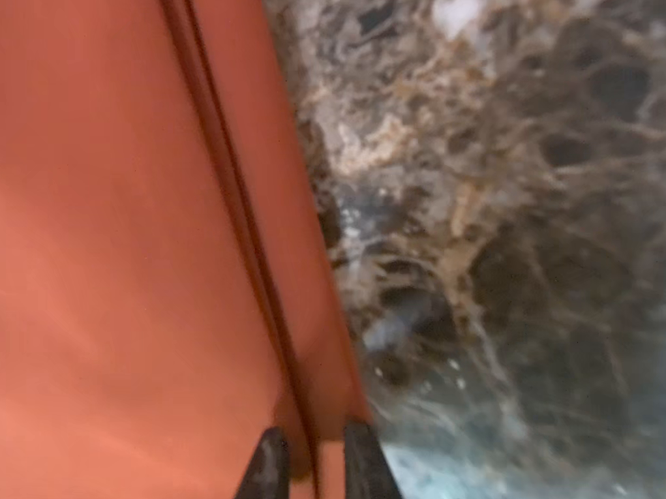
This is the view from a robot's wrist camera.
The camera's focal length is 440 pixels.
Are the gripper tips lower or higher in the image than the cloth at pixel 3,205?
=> In the image, the gripper tips appear lower than the cloth at pixel 3,205.
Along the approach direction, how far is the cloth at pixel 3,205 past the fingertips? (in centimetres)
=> It's 2.7 cm.
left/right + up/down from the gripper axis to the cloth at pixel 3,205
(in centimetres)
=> It's 7.3 cm left and 4.1 cm up in the gripper's frame.
